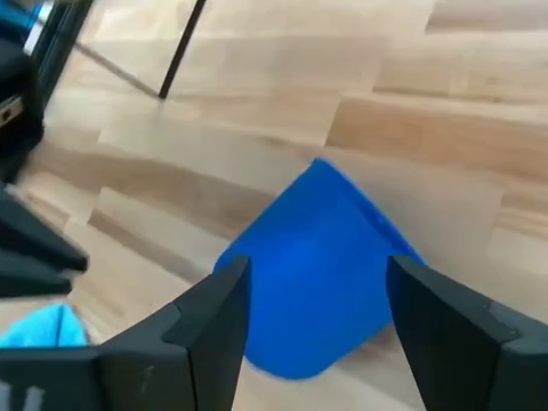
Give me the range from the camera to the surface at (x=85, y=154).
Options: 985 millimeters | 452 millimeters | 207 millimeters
452 millimeters
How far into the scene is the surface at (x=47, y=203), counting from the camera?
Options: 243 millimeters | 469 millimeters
469 millimeters
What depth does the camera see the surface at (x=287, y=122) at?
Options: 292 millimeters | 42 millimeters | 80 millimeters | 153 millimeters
292 millimeters
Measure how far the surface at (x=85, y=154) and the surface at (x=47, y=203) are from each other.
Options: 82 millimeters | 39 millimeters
82 millimeters
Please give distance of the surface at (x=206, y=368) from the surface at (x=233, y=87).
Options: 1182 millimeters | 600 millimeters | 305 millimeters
305 millimeters
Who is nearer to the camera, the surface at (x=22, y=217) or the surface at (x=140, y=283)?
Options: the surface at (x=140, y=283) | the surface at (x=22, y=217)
the surface at (x=22, y=217)
